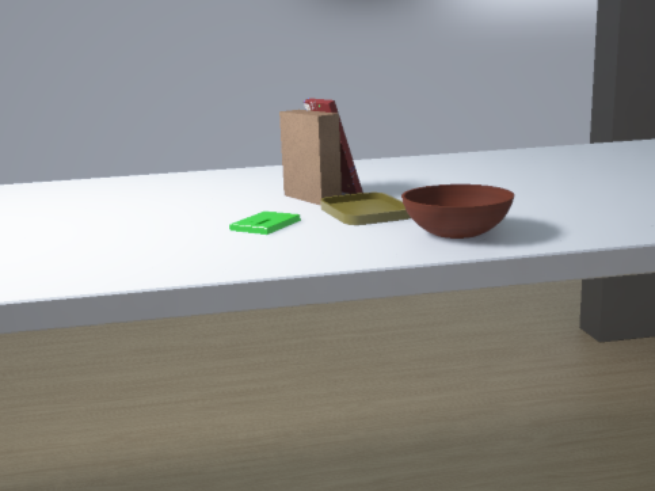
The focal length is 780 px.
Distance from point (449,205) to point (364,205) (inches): 5.1
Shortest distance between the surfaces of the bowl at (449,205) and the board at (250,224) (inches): 5.2
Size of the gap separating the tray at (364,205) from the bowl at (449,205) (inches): 1.2
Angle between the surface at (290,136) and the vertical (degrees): 0
